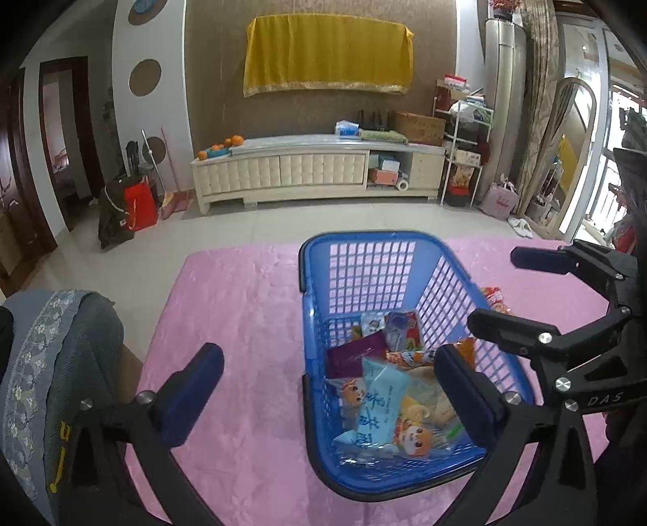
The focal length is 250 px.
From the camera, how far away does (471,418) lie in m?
0.066

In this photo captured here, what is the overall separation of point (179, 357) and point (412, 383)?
10.52 inches

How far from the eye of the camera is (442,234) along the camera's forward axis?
48.73 inches

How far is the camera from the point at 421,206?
4.805 feet

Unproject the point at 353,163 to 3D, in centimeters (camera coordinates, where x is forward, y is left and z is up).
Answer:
(130.4, -15.1, 60.6)

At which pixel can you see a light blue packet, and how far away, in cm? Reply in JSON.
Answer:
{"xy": [374, 409], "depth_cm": 15.3}

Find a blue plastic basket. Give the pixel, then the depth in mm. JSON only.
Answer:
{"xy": [409, 259], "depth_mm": 278}

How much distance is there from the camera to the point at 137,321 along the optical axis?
764 mm

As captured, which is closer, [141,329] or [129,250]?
[141,329]

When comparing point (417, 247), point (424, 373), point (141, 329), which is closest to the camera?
point (424, 373)

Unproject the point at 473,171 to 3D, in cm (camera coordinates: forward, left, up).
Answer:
(135.1, -97.9, 66.7)

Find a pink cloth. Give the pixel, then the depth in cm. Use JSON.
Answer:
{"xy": [243, 308], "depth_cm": 32.7}

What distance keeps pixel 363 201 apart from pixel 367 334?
1.301 m

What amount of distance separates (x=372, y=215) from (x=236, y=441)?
1.296m

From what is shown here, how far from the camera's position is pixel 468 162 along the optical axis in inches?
50.05

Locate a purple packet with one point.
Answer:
[356, 356]

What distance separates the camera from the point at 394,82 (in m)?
1.178

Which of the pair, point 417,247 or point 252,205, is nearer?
point 417,247

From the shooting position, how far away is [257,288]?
14.05 inches

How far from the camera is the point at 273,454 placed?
0.615 ft

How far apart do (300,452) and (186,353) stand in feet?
0.600
